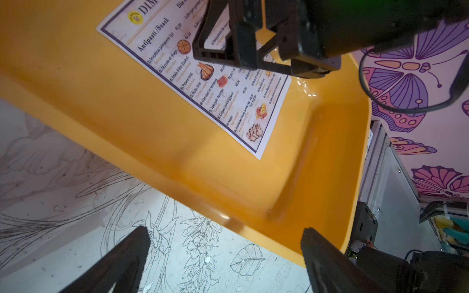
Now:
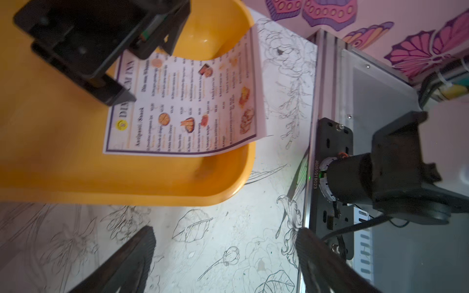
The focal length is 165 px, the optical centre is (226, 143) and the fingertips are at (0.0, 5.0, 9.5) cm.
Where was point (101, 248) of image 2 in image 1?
[172, 252]
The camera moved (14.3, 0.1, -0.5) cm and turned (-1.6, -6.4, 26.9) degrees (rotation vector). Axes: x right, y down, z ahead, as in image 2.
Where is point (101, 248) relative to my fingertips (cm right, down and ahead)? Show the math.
Match in image 1: (172, 252)
Lens distortion: small
With the camera's turn undone = (172, 252) rotated by (1.6, 6.4, -26.9) degrees = (244, 252)
Parallax in x = 244 - 101 = 143 px
Pixels from centre = 244 - 226 = 18 px
Depth = (focal length * move right - pixels from centre * move ahead) / parallax = (165 * 14.3 - 18 * (-0.5)) / 143 = (2359.5 - (-9)) / 143 = 2368.5 / 143 = 16.6 cm
Right of the camera: about -12.6 cm
Down from the camera: about 10.0 cm
Offset = (right, down, depth) - fingertips = (-12.6, 10.0, 16.6) - (0.0, 5.0, 9.5) = (-12.6, 5.0, 7.1) cm
Would closing now pinch that exact spot? no
